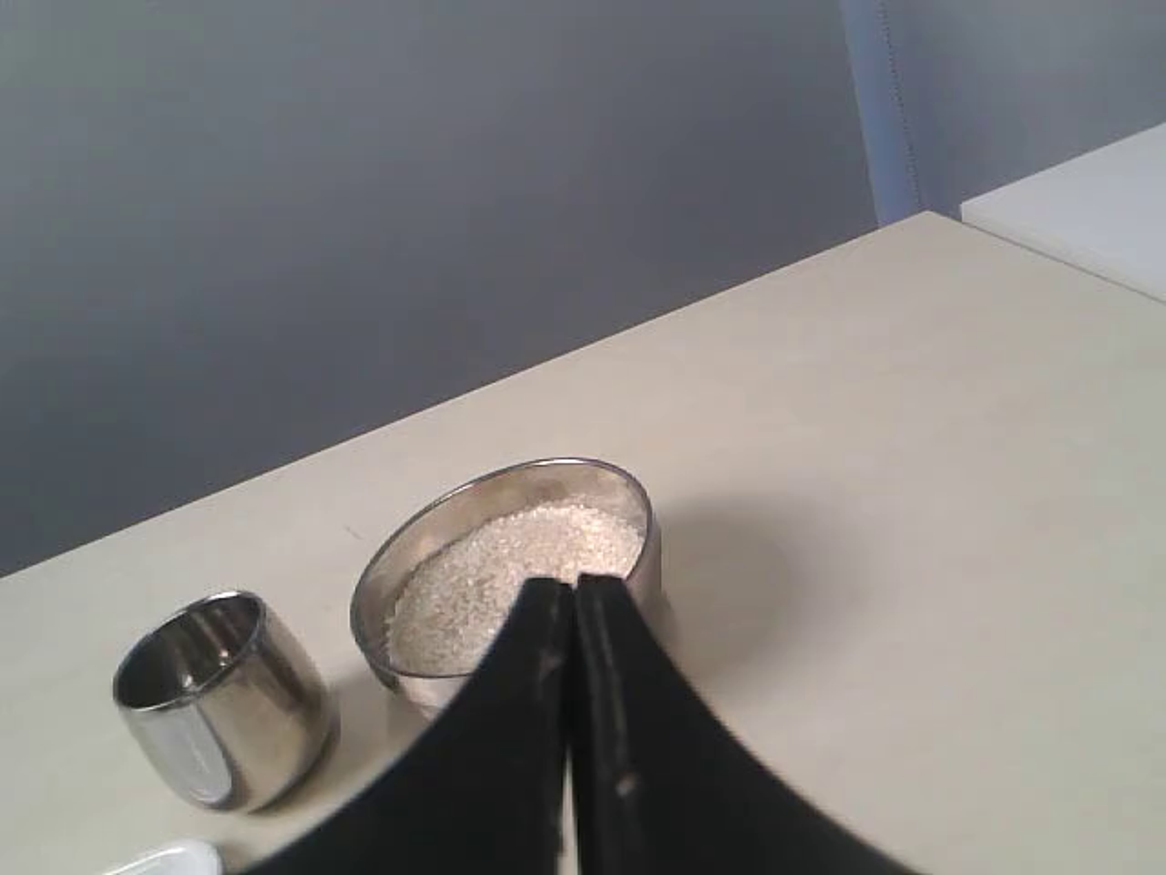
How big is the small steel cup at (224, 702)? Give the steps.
Physical span ≈ 9.4 cm
Edges: (166, 622), (289, 792)
Span in pixels = √((289 − 166)² + (792 − 622)²) = 210 px
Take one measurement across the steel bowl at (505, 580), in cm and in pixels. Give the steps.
Physical span ≈ 13.5 cm
Edges: (360, 646), (647, 496)
Span in pixels = √((647 − 360)² + (646 − 496)²) = 324 px
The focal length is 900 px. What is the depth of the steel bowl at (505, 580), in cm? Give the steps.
Distance from the camera = focal length × physical span ÷ span in pixels = 900 × 13.5 ÷ 324 = 37.5 cm
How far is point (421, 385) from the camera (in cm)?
89.0
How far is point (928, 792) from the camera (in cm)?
30.1
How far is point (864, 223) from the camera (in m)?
0.95
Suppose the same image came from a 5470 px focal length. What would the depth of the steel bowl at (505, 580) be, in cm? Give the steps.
Distance from the camera = focal length × physical span ÷ span in pixels = 5470 × 13.5 ÷ 324 = 227.9 cm
